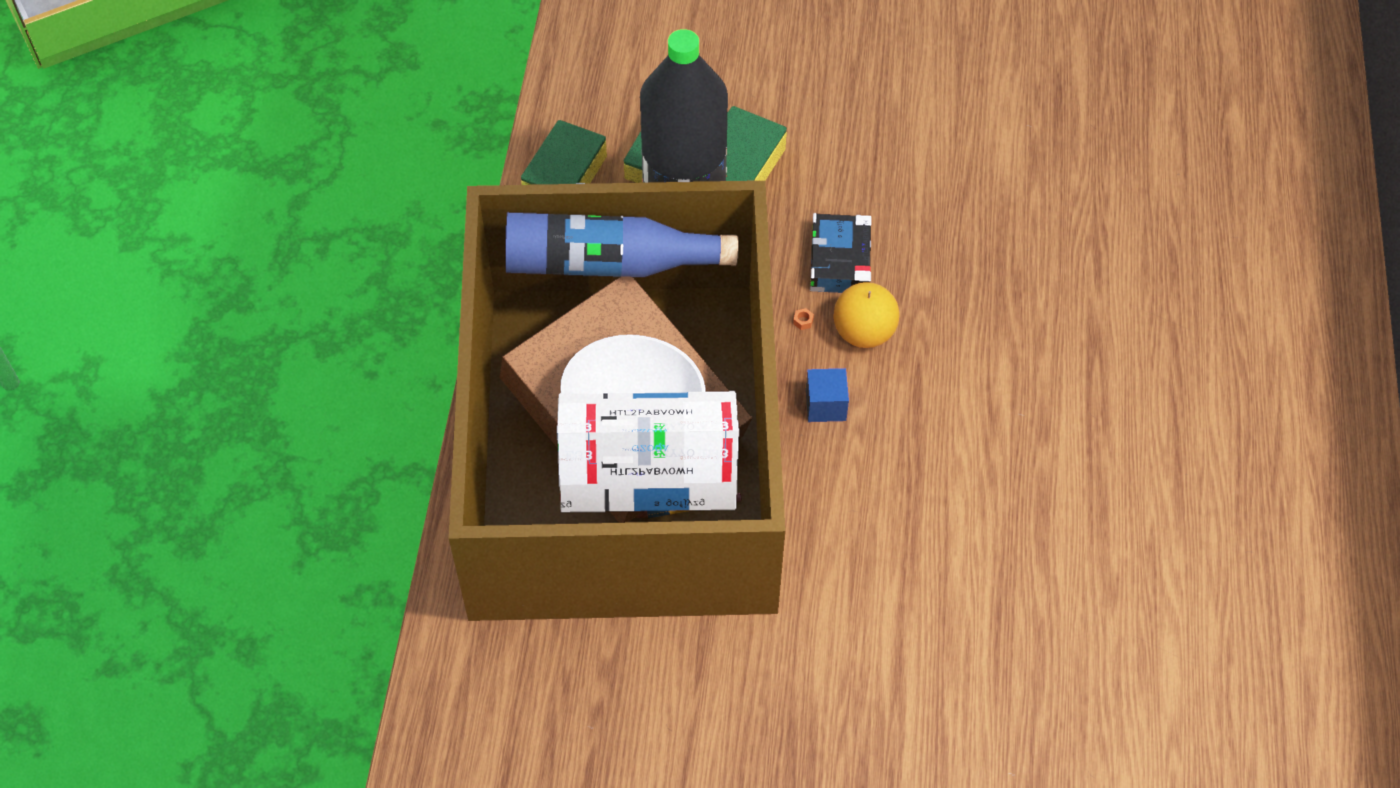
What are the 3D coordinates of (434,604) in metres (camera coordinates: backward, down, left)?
(-1.793, 0.205, 0.258)

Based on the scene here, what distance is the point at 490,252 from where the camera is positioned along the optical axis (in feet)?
6.330

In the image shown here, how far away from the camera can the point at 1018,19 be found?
2.210 metres

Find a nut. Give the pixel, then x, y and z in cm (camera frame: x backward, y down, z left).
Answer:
[803, 314], at (-197.2, -8.5, -11.1)

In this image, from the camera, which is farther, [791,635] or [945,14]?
[945,14]

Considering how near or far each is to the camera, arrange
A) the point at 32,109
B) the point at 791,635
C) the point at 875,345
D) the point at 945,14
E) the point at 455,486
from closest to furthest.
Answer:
1. the point at 455,486
2. the point at 791,635
3. the point at 875,345
4. the point at 945,14
5. the point at 32,109

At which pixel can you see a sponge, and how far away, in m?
(566, 156), 2.049 m

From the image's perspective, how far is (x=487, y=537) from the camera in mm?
1641

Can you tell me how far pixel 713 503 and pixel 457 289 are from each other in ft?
4.786

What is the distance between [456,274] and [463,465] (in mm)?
1440

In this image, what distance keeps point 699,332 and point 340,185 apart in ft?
4.598

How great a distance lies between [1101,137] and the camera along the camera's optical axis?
6.928 ft

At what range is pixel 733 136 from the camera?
2062 millimetres

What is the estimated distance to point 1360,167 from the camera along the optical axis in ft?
6.854

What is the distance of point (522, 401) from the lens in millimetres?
1853

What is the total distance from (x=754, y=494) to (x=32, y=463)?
150.5 cm

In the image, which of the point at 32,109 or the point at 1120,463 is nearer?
the point at 1120,463

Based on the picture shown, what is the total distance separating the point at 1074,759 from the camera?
1.710m

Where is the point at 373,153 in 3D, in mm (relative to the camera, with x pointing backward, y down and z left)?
(-3222, -420, 570)
